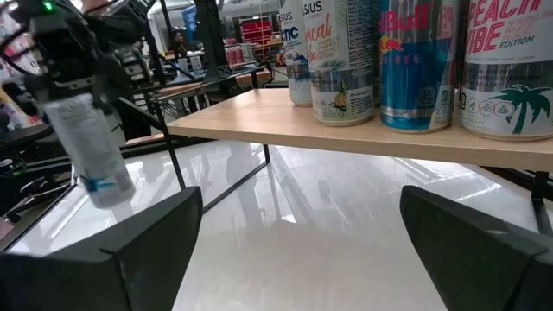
From the look of it, pixel (x=371, y=267) is 0.294 m from the camera.
The depth at pixel (x=265, y=278) is 0.303 m.
From where the picture was taken, pixel (x=241, y=17) is about 3.013 m away.
Seen from the camera, pixel (x=25, y=180) lies at a depth of 0.714 m.
Between pixel (x=371, y=267) and pixel (x=241, y=17), the distance is 3.199 m.
The distance of pixel (x=545, y=92) from pixel (x=265, y=278) is about 0.278 m.
The distance of pixel (x=383, y=109) from pixel (x=25, y=180) is about 0.886 m.
In camera coordinates, pixel (x=383, y=109) has a depth of 0.229 m.
